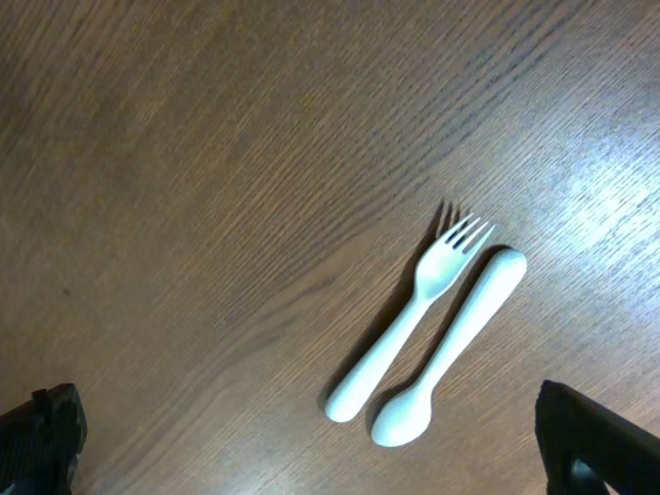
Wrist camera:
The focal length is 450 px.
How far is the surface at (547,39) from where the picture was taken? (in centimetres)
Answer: 22.6 cm
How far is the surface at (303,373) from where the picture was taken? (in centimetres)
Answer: 28.8 cm
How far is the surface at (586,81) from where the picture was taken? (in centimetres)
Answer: 23.5 cm
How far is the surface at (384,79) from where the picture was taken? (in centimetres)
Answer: 22.7 cm
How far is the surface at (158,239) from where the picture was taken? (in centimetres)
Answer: 25.0 cm
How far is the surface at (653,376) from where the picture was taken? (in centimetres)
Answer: 30.6 cm
